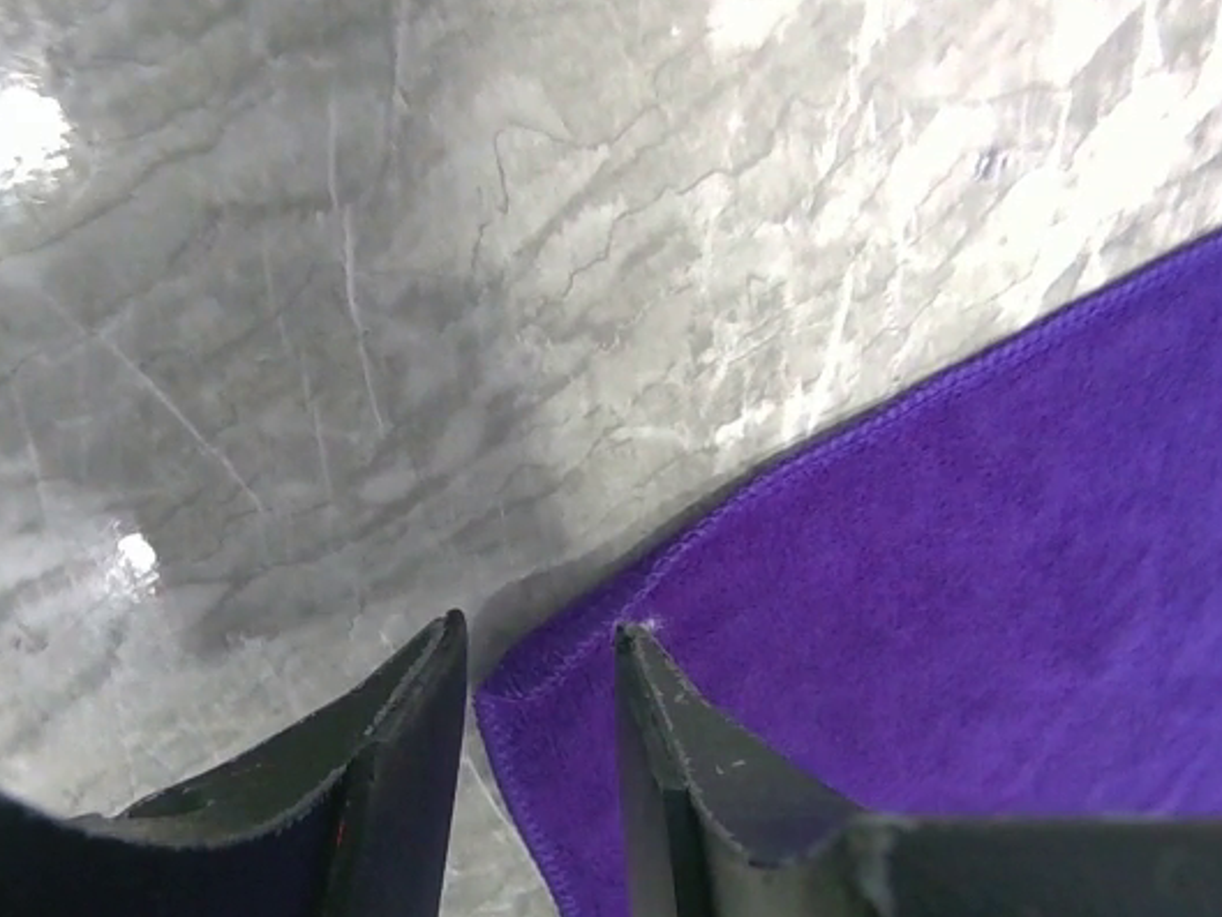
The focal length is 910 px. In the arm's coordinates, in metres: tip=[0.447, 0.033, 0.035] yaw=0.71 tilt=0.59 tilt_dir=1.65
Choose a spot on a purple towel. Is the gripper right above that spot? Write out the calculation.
Purple towel: at (1026, 592)
Spot straight below the gripper: (498, 584)
Error right in the picture ≈ 0.137 m
Error up in the picture ≈ -0.027 m
Picture right, in the arm's axes = (cos(yaw), sin(yaw)) = (cos(0.71), sin(0.71)) = (0.758, 0.652)
Picture up, in the arm's axes = (-sin(yaw), cos(yaw)) = (-0.652, 0.758)
Move = error right · picture right + error up · picture up = 0.137 · (0.758, 0.652) + (-0.027) · (-0.652, 0.758) = (0.121, 0.069) m
New position = tip + move = (0.447, 0.033) + (0.121, 0.069) = (0.568, 0.102) m
Length of the move = √(0.121² + 0.069²) = 0.139 m
Lined up (within 0.02 m)? 0.139 ≥ 0.02, so no
